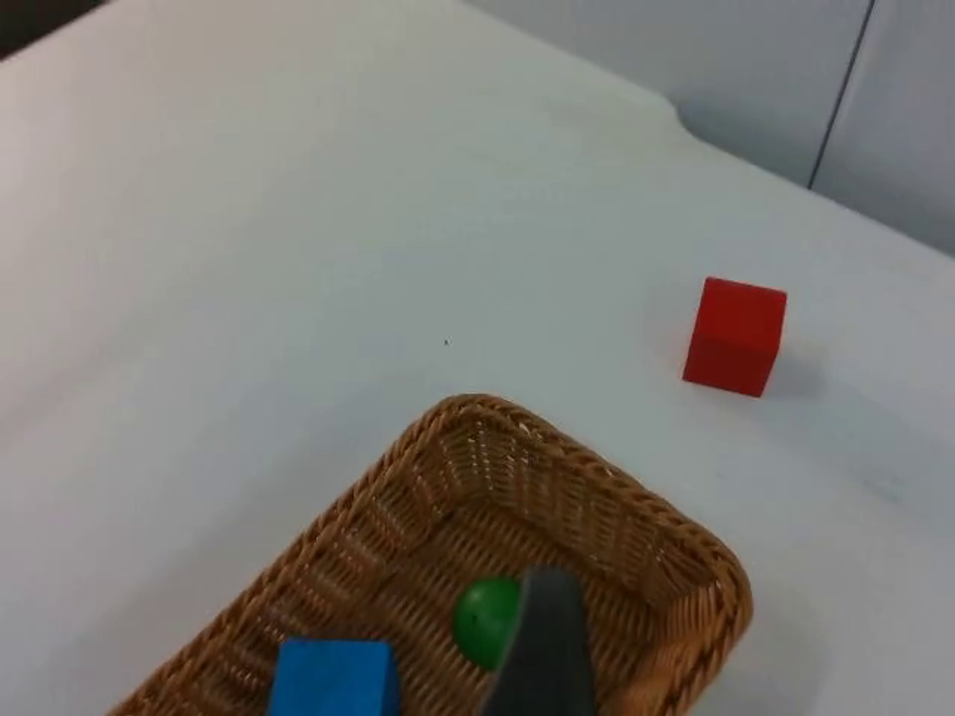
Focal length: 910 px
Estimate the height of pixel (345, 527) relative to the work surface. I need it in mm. 60 millimeters
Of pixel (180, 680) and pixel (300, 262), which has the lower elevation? pixel (300, 262)
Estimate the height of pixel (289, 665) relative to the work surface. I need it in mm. 66 millimeters
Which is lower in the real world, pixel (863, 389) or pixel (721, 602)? pixel (863, 389)
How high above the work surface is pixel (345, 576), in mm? 34 millimeters
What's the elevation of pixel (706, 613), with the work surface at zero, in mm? 57 millimeters
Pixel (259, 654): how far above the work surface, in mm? 39 millimeters
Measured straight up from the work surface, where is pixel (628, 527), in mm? 50 millimeters
